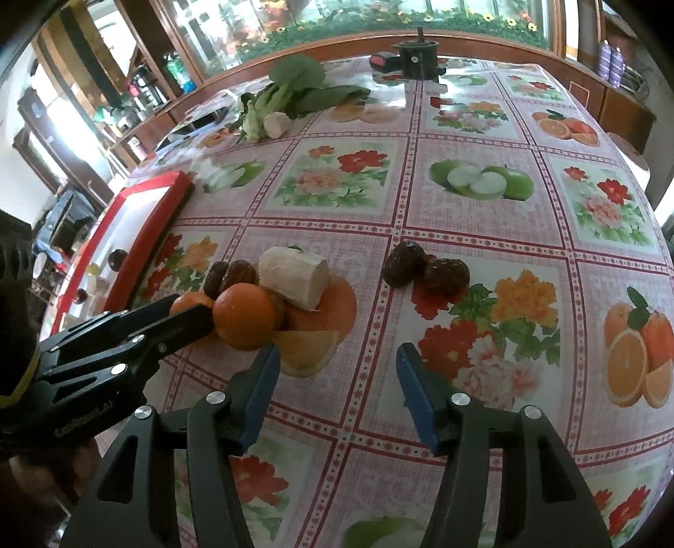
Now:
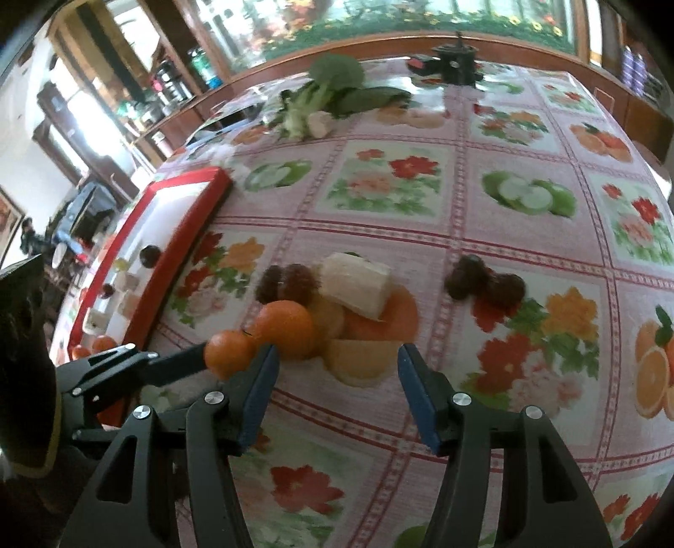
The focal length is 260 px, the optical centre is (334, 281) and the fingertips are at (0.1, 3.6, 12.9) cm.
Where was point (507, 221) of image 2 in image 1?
[455, 207]
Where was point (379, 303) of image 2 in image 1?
[313, 293]
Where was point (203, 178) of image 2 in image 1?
[166, 182]
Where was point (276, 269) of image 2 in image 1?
[221, 266]
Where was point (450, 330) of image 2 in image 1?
[387, 318]
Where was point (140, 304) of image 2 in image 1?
[106, 306]
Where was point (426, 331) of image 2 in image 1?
[364, 320]
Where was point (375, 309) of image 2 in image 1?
[308, 299]
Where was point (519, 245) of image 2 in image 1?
[466, 230]
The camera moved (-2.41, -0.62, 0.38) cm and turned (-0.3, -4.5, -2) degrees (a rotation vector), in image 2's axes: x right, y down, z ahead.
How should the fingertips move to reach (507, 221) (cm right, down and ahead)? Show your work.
Match in image 1: (455, 207)
Lens distortion: too large to triangulate
Depth by eye ≈ 14.7 cm
Right of the camera ≈ 12.0 cm
Down from the camera ≈ -4.2 cm
From the fingertips = (right, down, depth) - fingertips = (12.0, -4.2, 14.7) - (0.1, 3.6, 12.9) = (11.9, -7.8, 1.8) cm
Between the fingers? no
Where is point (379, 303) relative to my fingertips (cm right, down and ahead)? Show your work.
Match in image 1: (313, 293)
Lens distortion: small
With the camera's turn undone = (313, 293) rotated by (0.3, 4.5, 2) degrees = (333, 291)
Shift in x = 333 - 379 = -46 px
Pixels from centre = 333 - 334 = -1 px
Depth = (focal length × move right - pixels from centre × move ahead) / shift = (260 × (-2.41) - (-1) × 0.38) / (-46) = (-626.6 - (-0.38)) / (-46) = -626.22 / (-46) = 13.6 cm
Right of the camera = (x - centre x) × depth / focal length = (379 - 334) × 13.6 / 260 = 2.4 cm
Down from the camera = (y - centre y) × depth / focal length = (303 - 281) × 13.6 / 260 = 1.2 cm
From the fingertips = (right, down, depth) - fingertips = (2.4, 1.2, 13.6) - (0.1, 3.6, 12.9) = (2.3, -2.4, 0.7) cm
Between the fingers? no
